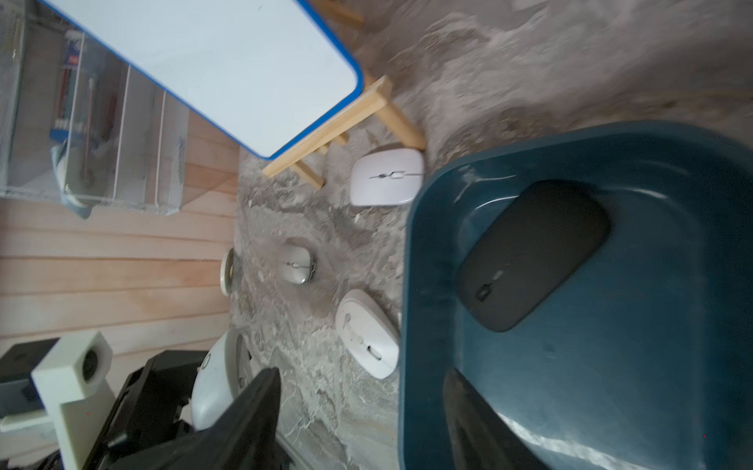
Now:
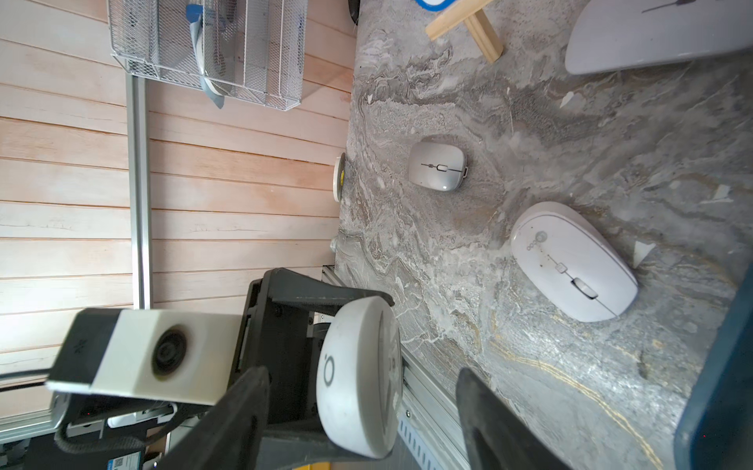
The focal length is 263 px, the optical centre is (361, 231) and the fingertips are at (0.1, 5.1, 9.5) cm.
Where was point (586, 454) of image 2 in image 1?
out of view
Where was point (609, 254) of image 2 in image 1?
[381, 325]
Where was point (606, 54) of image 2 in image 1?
[362, 197]
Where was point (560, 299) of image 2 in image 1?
[366, 364]
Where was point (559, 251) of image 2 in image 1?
[357, 327]
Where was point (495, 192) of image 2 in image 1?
[331, 282]
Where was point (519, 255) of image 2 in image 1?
[340, 334]
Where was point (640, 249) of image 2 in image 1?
[399, 318]
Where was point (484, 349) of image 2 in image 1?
[340, 421]
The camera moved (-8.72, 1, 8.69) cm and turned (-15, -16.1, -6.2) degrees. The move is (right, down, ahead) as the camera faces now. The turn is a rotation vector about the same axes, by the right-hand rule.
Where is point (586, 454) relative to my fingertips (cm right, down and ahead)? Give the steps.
In image 1: out of view, so can't triangulate
Depth by eye ≈ 22.0 cm
Right of the camera ≈ 18.9 cm
Down from the camera ≈ 17.4 cm
From the fingertips = (right, down, depth) - fingertips = (18.9, 17.4, 22.0) - (0.1, 5.1, 9.5) = (18.8, 12.3, 12.5) cm
Between the fingers? no
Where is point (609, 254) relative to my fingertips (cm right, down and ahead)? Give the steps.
In image 1: (381, 325)
Lens distortion: small
With the camera's turn undone = (381, 325) rotated by (15, 16.1, 6.2) degrees = (449, 261)
Shift in x = 449 - 609 = -160 px
Pixels from centre = 449 - 361 = 88 px
Depth = (focal length * move right - pixels from centre * move ahead) / shift = (263 * (-8.72) - 88 * 8.69) / (-160) = (-2293.36 - 764.72) / (-160) = -3058.08 / (-160) = 19.1 cm
Right of the camera ≈ 18.1 cm
Down from the camera ≈ 1.5 cm
From the fingertips = (right, down, depth) - fingertips = (18.1, 1.5, 19.1) - (0.1, 5.1, 9.5) = (18.0, -3.6, 9.6) cm
Between the fingers? no
